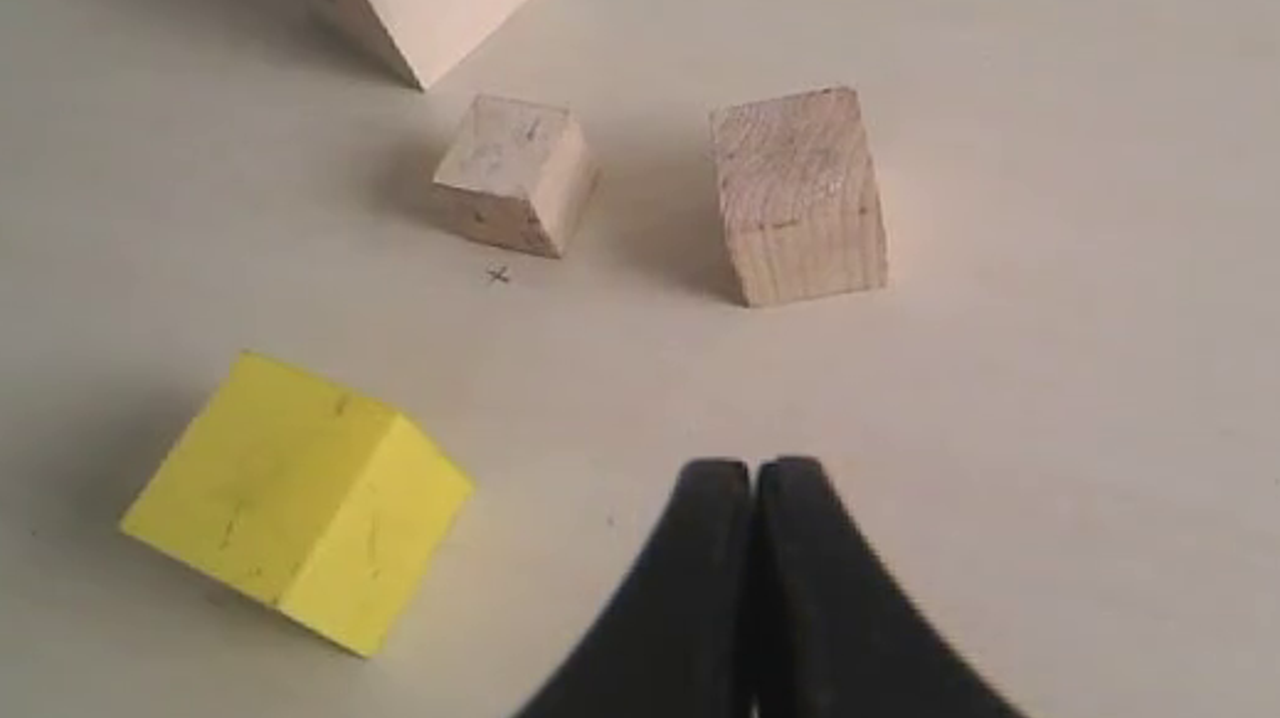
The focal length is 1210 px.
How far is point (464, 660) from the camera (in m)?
0.37
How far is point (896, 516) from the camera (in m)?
0.37
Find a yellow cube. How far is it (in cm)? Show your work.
Position in the image: (302, 492)
Edges: (186, 431), (428, 560)
Span in pixels = sqrt((428 - 186)^2 + (560 - 431)^2) = 274 px
True span ≈ 8.1 cm
Depth = focal length * true span / span in pixels = 1210 * 8.1 / 274 = 35.8 cm
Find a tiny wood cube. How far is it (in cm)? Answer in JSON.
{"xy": [514, 178], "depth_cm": 40.8}
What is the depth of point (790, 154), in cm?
38.6
